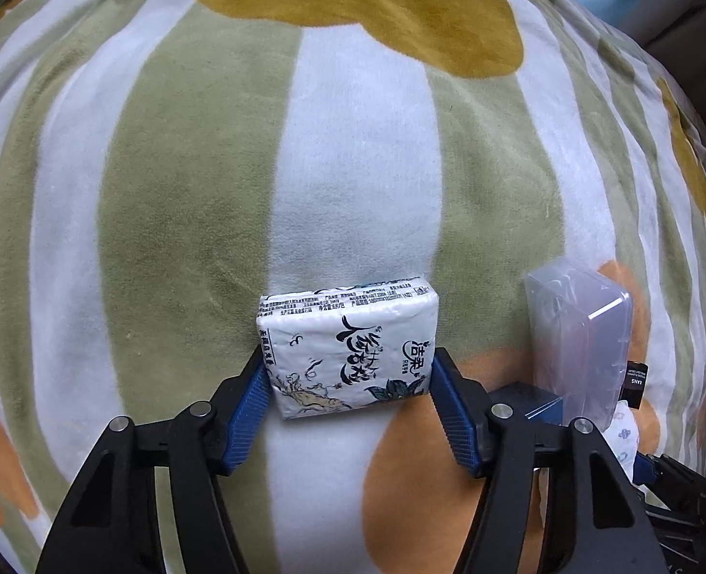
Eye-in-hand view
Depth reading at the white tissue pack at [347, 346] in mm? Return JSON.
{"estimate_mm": 95}

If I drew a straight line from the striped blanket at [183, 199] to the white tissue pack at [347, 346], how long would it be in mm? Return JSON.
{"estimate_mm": 89}

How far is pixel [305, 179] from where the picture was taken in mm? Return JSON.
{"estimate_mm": 112}

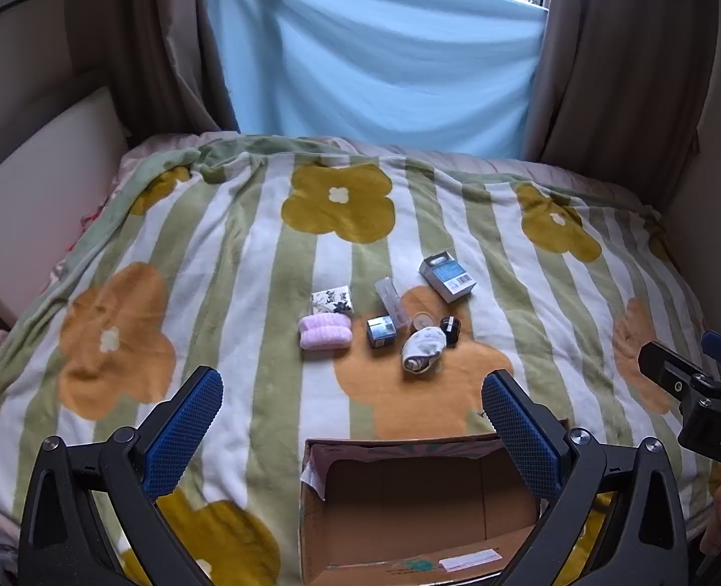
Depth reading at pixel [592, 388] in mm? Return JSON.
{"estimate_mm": 452}

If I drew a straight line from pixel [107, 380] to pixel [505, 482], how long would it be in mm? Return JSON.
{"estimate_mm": 641}

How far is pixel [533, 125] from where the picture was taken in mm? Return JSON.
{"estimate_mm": 795}

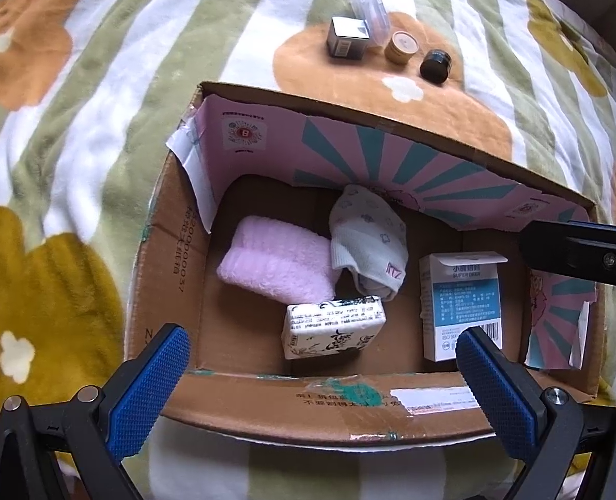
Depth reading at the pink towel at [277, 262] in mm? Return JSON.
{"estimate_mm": 213}

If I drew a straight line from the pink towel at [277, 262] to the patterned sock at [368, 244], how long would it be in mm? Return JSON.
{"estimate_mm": 65}

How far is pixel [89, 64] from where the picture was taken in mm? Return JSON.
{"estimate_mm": 260}

